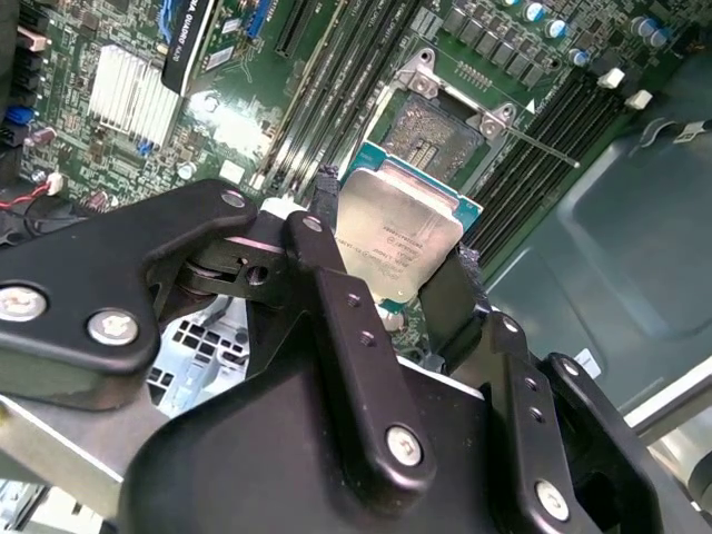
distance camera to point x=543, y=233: 27.9 cm
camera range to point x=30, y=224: 28.7 cm
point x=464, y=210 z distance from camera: 14.4 cm
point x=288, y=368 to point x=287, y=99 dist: 21.0 cm
